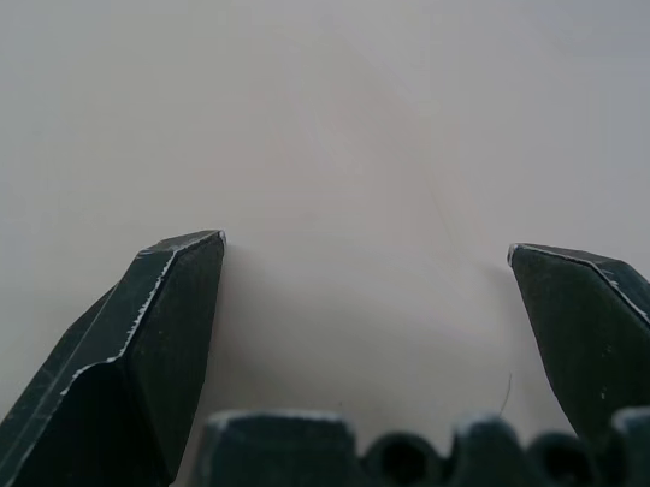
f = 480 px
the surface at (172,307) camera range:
0.07 m.
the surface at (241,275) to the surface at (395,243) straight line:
0.04 m.
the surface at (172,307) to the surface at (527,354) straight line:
0.08 m.
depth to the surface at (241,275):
0.11 m.
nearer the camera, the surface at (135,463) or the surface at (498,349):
The surface at (135,463).
